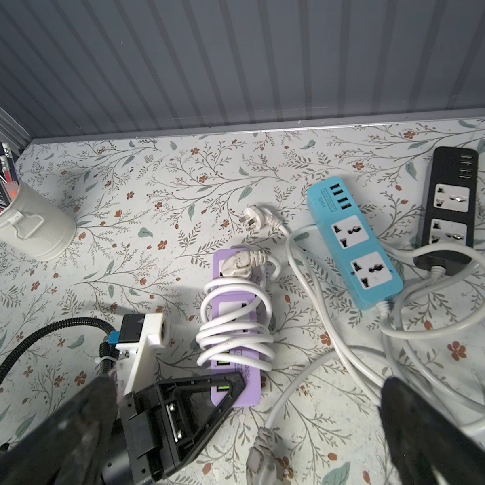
Would a 0.5 m advance of the TCP along its approach vector fall short of the plug @ (238, 265)? (yes/no)
Answer:
No.
Question for the scene: gripper goes 0.05 m ahead in its facing direction — is the strip @ (250, 378) still beyond it? (yes/no)
Answer:
Yes.
